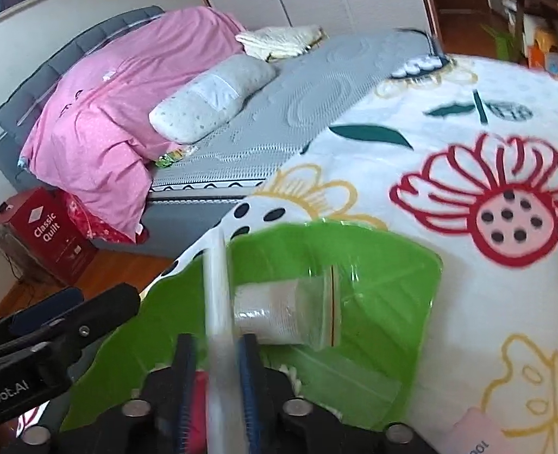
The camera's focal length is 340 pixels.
Which lies at the greater depth: the green tray @ column 380, row 286 or pixel column 408, row 175?
pixel column 408, row 175
What distance is there between the floral desk @ column 489, row 134 and the white foam stick @ column 220, row 363, in millimeters? Number only.
315
closer one? the white foam stick @ column 220, row 363 / pixel column 412, row 186
white foam stick @ column 220, row 363
